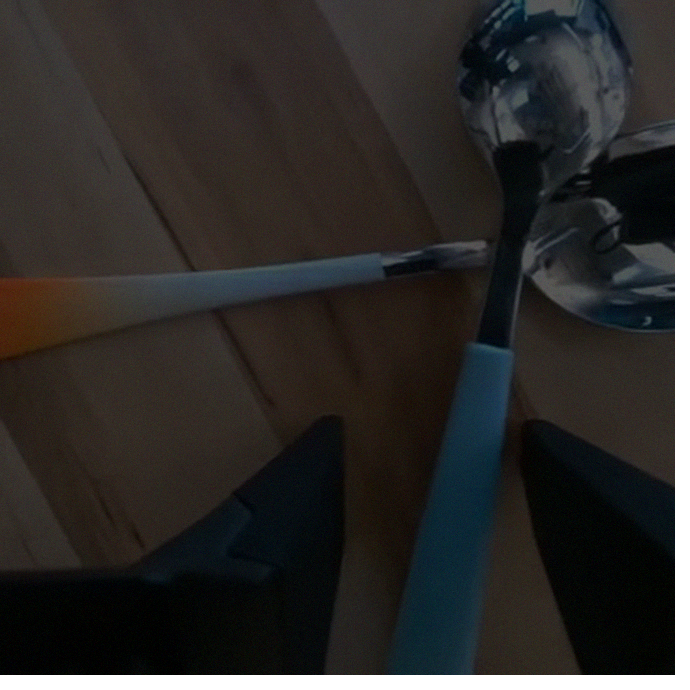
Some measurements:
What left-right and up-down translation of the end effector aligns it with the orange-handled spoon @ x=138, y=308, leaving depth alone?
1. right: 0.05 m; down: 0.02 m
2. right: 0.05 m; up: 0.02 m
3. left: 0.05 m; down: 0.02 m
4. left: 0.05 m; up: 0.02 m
4
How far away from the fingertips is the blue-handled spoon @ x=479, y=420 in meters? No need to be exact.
0.02 m
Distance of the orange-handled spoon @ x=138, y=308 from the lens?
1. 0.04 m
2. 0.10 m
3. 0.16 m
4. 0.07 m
2
